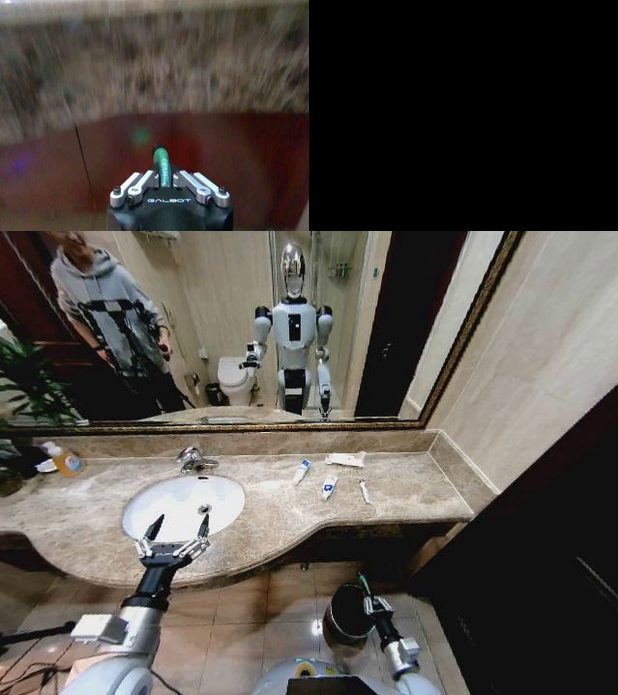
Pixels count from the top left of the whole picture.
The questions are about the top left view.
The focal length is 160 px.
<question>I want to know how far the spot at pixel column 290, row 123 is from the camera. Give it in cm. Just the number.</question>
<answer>40.5</answer>
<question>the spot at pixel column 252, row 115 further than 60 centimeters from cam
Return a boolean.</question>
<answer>false</answer>
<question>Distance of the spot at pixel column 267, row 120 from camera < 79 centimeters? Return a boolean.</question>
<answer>true</answer>
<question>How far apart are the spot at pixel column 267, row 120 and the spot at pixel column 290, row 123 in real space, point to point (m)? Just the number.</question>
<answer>0.057</answer>
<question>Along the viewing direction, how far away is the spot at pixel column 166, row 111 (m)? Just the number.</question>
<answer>0.423</answer>
